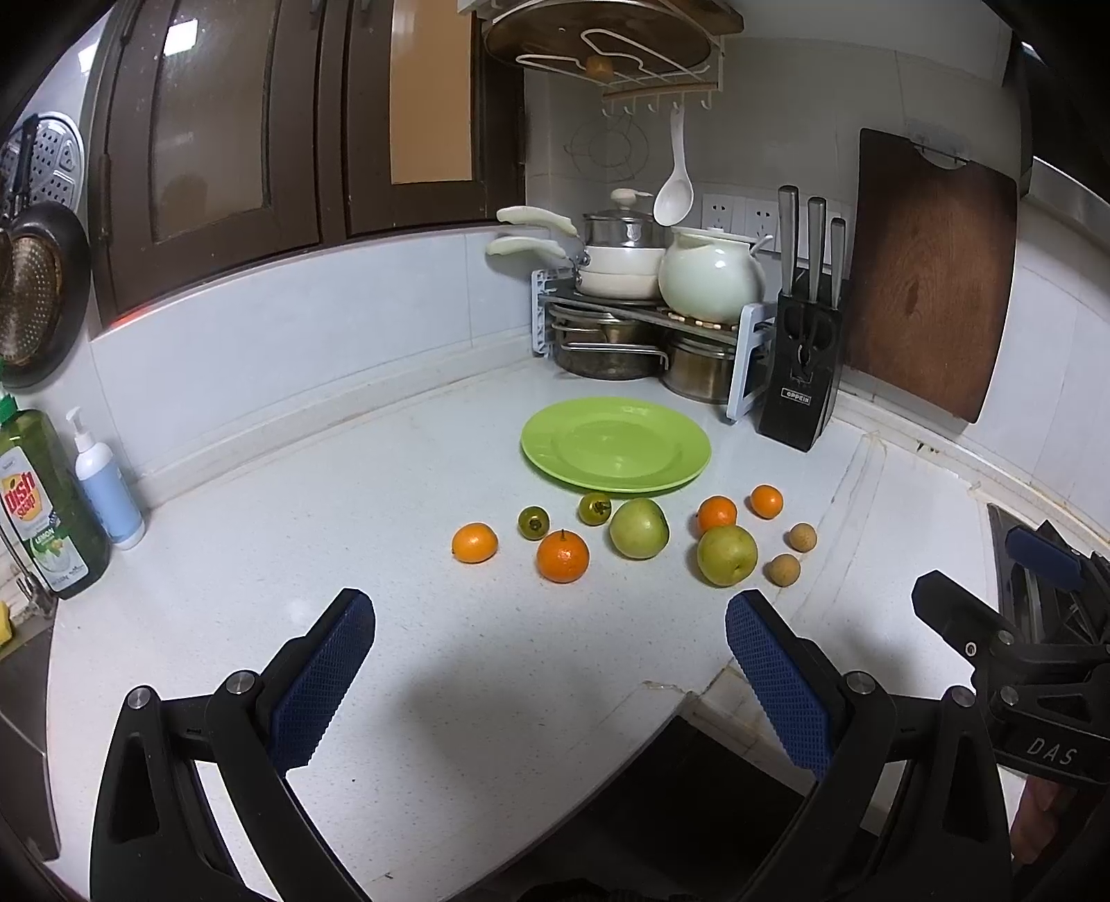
Input: Give me the range from the camera to the fruit seen at (x=637, y=527). Spell it out.
Output: Thirteen inches
Input: Let me know the depth of the green plate. Spell it out.
Output: Twenty inches
Input: For a two-finger grasp, how wide is the fruit seen at (x=637, y=527)? Spell it out.
Output: Two inches
Input: For the log: distance between the rack seen at (x=753, y=336) and the fruit seen at (x=637, y=527)? Spell it out.
Output: Thirteen inches
